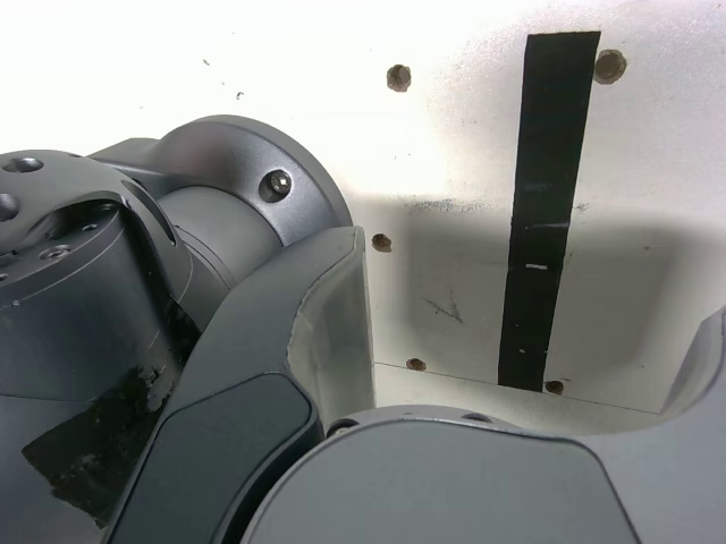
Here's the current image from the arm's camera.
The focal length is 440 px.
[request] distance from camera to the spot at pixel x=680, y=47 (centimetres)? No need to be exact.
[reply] 12 cm.
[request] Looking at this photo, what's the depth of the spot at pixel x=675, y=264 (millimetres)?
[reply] Around 154 mm.
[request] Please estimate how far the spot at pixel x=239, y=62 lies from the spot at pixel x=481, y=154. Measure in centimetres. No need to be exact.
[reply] About 10 cm, straight-line.
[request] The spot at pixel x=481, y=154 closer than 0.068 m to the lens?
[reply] No.
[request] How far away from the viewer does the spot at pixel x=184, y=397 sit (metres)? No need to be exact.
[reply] It's roughly 0.07 m from the lens.
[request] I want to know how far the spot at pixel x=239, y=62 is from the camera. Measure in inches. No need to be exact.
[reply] It's roughly 7 in from the lens.
